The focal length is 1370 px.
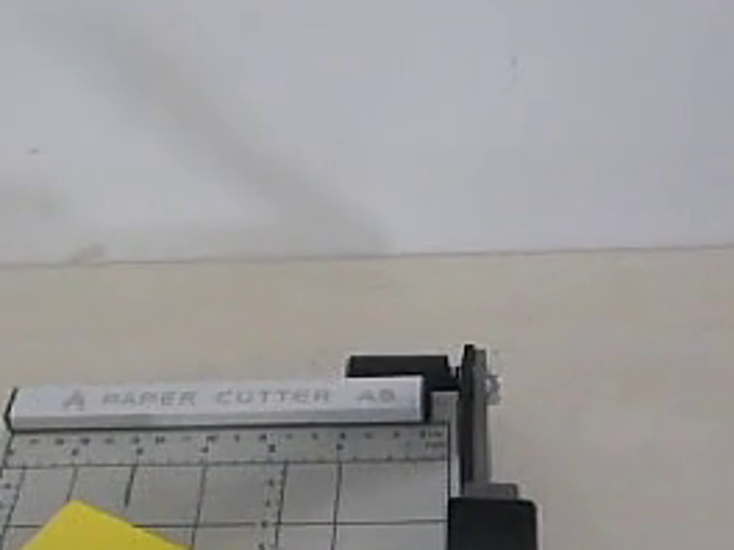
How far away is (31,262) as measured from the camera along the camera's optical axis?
0.686 metres

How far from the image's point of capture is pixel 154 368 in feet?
2.011

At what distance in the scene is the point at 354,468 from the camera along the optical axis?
50.2cm

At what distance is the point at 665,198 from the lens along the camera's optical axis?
24.99 inches

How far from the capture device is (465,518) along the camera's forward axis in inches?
11.80

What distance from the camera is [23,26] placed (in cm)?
60.2

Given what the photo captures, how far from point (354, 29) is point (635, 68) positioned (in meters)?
0.119

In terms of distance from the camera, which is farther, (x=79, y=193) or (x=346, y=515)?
(x=79, y=193)

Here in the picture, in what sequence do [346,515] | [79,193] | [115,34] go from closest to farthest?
[346,515] → [115,34] → [79,193]

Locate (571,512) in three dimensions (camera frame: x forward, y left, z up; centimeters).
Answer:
(52.6, -7.7, -9.1)

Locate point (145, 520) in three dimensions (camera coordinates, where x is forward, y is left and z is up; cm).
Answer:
(48.9, 8.0, -8.9)

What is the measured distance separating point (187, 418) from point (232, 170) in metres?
0.159

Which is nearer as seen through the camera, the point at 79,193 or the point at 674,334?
the point at 674,334

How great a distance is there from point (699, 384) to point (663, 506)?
0.233 ft

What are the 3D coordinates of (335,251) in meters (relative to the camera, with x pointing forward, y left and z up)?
(0.668, 0.016, 0.011)

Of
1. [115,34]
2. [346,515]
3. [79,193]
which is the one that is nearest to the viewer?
[346,515]

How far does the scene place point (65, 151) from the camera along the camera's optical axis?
0.642m

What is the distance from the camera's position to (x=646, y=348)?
596mm

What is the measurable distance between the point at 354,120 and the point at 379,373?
5.41 inches

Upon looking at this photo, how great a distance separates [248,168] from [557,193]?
0.467ft

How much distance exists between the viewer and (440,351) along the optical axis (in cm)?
60.5

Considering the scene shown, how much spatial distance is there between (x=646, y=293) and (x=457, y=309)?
3.31 inches
